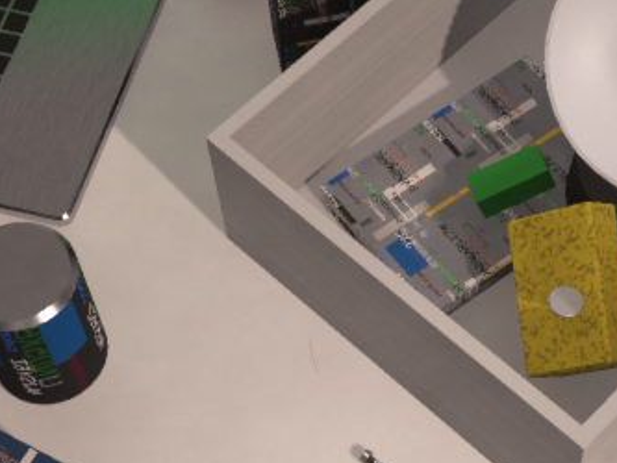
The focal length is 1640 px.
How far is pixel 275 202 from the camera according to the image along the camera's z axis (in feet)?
3.24

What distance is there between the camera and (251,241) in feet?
3.52

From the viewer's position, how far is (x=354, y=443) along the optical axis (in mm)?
1022

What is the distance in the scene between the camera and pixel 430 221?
1.08 metres

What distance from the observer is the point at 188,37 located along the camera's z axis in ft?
3.92

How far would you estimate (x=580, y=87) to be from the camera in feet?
3.42

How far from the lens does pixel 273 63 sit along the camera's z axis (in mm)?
1177

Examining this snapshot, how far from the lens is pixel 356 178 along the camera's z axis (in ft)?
3.60
